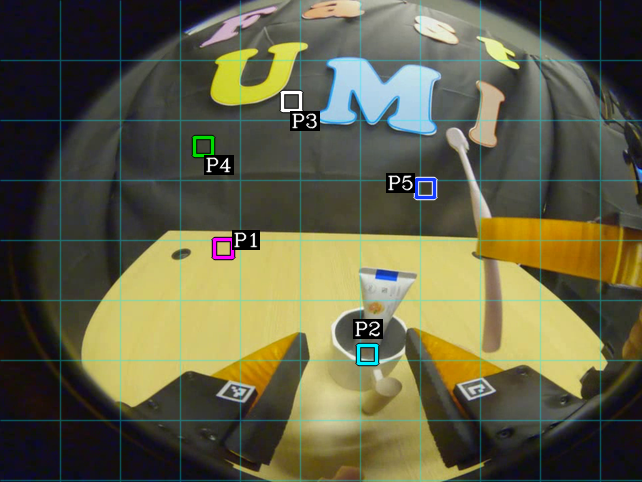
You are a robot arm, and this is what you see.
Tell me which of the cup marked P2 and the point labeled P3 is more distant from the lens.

The point labeled P3

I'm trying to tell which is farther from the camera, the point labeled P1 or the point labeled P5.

The point labeled P5

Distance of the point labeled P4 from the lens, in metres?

0.566 metres

